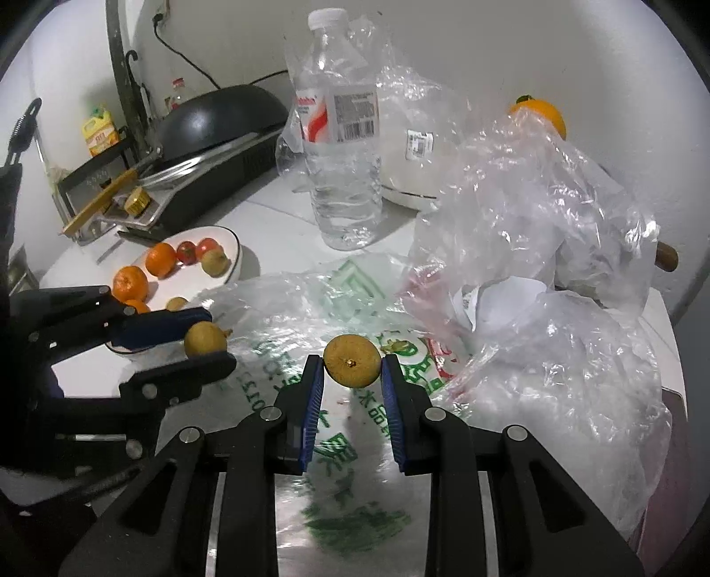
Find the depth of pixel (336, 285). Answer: around 8 inches
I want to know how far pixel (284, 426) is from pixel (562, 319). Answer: around 5 inches
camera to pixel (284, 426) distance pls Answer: around 3 inches
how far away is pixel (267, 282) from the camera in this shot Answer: around 8 inches
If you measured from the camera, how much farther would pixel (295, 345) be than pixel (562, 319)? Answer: around 3 inches
